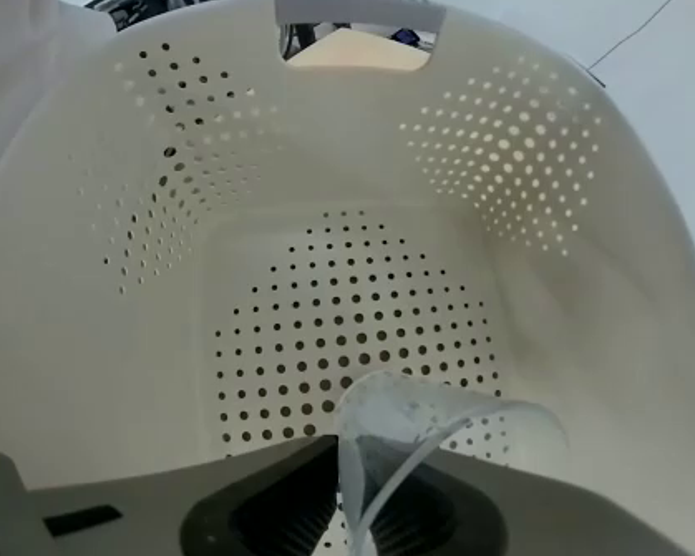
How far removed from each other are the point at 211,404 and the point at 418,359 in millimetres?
152

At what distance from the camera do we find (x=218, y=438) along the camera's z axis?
5.60 inches

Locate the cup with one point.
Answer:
(432, 414)

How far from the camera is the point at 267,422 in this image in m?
0.15

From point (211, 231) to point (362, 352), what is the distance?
15.0cm

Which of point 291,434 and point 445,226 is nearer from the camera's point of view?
point 291,434

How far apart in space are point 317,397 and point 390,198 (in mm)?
158

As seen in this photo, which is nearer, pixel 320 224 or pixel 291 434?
pixel 291 434

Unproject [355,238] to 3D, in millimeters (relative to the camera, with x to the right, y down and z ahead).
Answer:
(6, -30, 190)

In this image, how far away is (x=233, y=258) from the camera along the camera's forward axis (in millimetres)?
182

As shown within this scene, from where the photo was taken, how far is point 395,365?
162mm

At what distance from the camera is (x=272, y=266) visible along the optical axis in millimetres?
181

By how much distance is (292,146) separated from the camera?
149 mm

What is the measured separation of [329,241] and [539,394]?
19.5cm

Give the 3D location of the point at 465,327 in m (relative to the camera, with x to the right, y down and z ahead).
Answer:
(0.088, 0.035, 0.173)

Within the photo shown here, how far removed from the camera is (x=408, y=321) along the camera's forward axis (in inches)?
6.80

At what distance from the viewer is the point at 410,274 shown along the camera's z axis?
0.19 m
